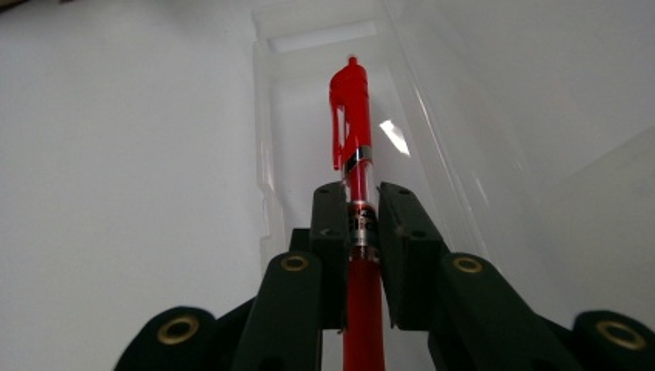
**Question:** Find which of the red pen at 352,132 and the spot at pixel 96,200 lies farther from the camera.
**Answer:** The spot at pixel 96,200

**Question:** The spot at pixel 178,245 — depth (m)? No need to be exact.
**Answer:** 0.14 metres

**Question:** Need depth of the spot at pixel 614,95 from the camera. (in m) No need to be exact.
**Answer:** 0.16 metres

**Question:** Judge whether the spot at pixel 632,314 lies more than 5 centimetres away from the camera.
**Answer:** Yes

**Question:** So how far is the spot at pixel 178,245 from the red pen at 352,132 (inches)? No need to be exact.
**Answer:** 3 inches

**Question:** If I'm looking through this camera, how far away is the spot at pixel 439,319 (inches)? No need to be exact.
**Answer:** 3 inches

